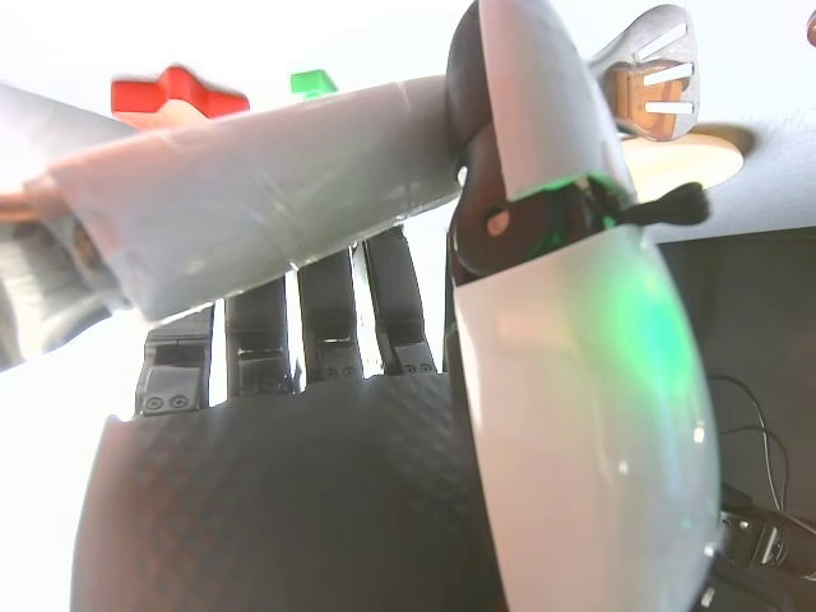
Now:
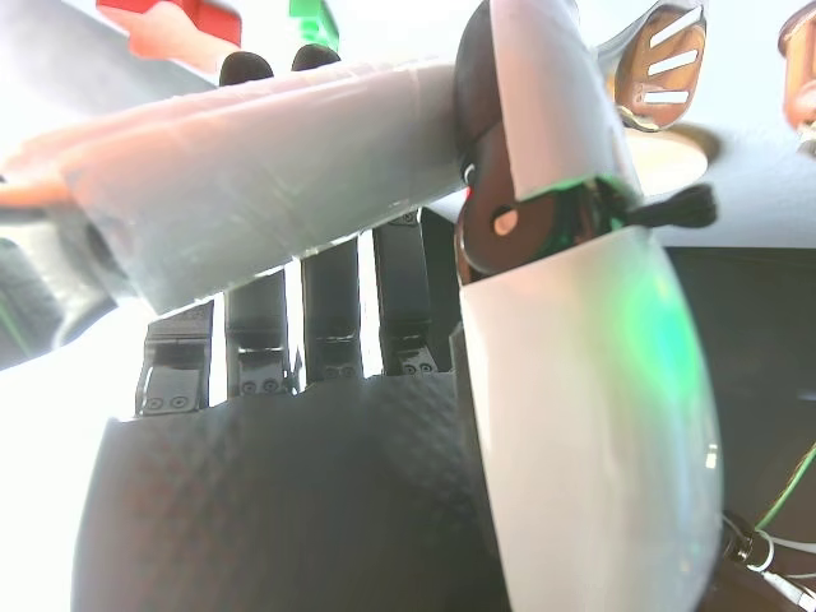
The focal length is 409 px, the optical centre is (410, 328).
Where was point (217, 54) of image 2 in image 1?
hidden
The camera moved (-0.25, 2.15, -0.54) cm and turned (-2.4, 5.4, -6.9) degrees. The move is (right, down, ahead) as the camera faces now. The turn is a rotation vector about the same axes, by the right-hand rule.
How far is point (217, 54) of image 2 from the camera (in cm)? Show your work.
In image 1: hidden, so can't triangulate
Depth by eye ≈ 22.7 cm
